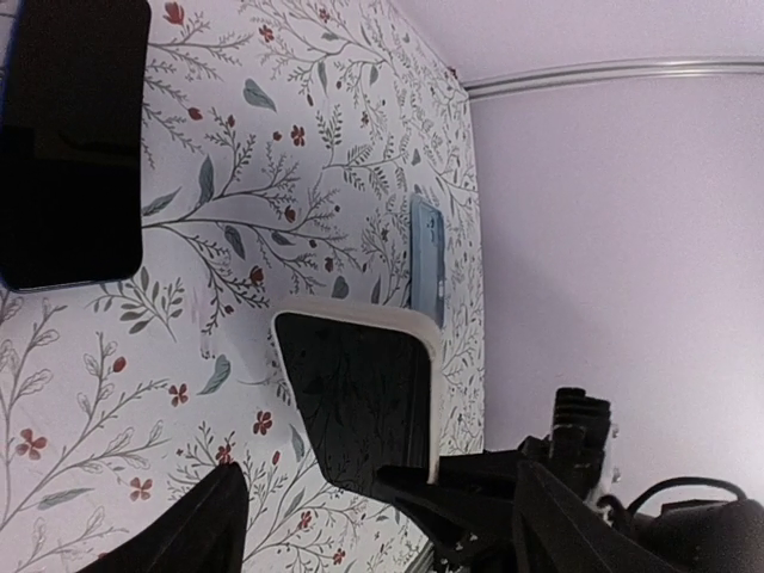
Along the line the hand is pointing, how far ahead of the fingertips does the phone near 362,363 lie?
7.4 centimetres
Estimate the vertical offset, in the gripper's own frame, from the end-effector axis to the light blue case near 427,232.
down 6.4 centimetres
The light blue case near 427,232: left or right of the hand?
right
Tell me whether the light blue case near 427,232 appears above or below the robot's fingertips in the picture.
above
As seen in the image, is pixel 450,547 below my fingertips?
yes
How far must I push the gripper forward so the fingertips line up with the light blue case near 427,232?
38.8 centimetres
